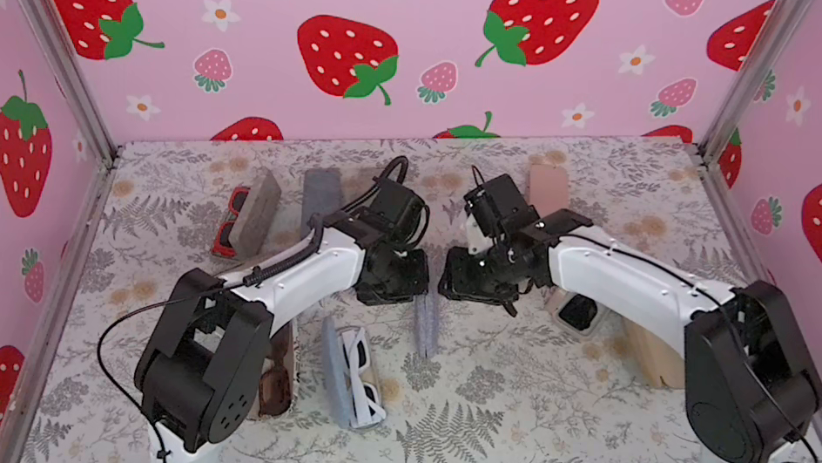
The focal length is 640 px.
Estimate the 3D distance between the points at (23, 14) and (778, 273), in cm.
131.7
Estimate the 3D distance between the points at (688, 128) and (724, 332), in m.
0.857
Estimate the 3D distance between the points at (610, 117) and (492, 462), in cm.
70.0
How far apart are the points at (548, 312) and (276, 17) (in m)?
0.654
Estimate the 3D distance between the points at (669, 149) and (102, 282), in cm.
107.3
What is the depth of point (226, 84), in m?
1.167
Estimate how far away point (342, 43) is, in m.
1.101
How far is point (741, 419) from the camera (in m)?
0.495
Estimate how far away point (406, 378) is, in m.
0.940
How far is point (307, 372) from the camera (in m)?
0.944
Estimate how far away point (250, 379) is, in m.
0.549
